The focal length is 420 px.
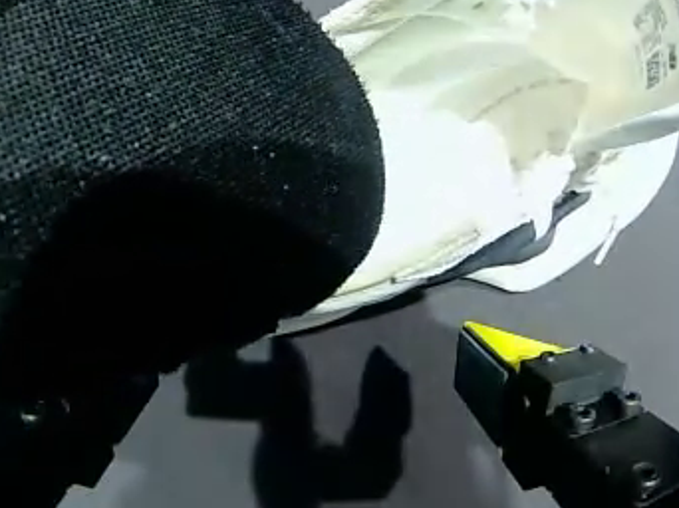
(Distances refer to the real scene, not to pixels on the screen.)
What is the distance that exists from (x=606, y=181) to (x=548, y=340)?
8.7cm

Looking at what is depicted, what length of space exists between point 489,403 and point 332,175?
66 mm

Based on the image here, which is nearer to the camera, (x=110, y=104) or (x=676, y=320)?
(x=110, y=104)

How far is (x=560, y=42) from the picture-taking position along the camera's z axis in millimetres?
110

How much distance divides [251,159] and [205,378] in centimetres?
14.8

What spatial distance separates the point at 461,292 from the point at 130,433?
6.79 inches

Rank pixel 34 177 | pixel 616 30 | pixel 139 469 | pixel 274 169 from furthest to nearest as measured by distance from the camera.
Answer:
pixel 139 469 → pixel 616 30 → pixel 274 169 → pixel 34 177

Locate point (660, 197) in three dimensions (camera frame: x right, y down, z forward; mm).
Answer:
(210, -26, 215)

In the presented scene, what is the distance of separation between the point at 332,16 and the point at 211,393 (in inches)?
6.33

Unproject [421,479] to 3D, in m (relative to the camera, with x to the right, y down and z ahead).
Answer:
(0.039, 0.110, 0.179)

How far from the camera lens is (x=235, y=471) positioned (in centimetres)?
17.3

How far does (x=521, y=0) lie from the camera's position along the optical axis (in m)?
0.104

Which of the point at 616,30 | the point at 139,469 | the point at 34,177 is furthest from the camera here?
the point at 139,469

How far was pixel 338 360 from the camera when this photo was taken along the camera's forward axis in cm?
18.6

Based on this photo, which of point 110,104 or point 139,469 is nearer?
point 110,104

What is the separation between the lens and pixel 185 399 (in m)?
0.177

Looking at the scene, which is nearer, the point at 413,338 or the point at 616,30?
the point at 616,30

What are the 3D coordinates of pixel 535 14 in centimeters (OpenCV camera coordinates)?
(6.4, -7.3, 10.7)

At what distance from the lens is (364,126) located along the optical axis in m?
0.080

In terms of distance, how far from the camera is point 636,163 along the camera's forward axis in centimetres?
15.1

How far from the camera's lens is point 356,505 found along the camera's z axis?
0.175 meters

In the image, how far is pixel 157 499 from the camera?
0.167 m
